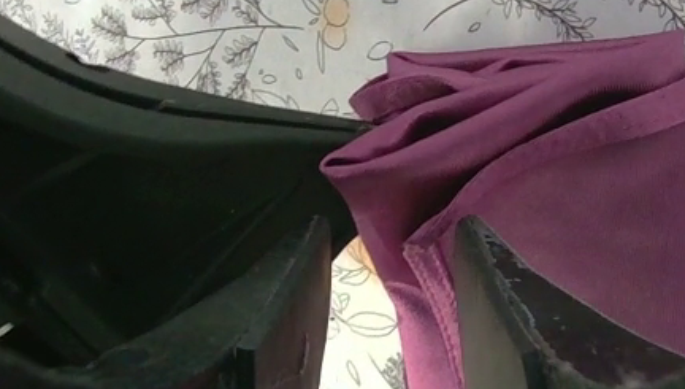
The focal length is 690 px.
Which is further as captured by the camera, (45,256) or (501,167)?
(501,167)

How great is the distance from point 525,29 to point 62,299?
0.129 m

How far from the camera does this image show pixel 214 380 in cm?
6.6

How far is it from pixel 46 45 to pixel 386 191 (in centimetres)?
7.5

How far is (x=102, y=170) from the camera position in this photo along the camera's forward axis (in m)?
0.126

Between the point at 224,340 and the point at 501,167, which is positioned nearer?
the point at 224,340

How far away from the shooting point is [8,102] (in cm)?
10.6

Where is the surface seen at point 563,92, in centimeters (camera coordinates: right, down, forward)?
(4.8, -2.2, 14.5)

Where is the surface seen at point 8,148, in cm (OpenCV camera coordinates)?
(-5.3, -0.8, 11.4)

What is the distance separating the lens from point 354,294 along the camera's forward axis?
233mm

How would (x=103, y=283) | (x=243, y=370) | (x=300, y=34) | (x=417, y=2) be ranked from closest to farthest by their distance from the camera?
1. (x=243, y=370)
2. (x=103, y=283)
3. (x=417, y=2)
4. (x=300, y=34)

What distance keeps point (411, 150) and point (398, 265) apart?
28mm

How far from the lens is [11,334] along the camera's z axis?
121mm

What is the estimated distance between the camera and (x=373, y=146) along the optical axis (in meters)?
0.152

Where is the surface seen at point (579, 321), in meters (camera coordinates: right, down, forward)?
(0.030, 0.016, 0.086)

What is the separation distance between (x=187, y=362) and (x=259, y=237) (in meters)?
0.077

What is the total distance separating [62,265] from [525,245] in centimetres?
9.5

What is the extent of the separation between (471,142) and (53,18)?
246 millimetres

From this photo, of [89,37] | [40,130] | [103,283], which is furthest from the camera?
[89,37]

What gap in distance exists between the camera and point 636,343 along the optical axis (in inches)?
3.07

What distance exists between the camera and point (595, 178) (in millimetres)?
149

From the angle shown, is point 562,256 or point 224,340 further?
point 562,256

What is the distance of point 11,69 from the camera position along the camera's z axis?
4.50 inches
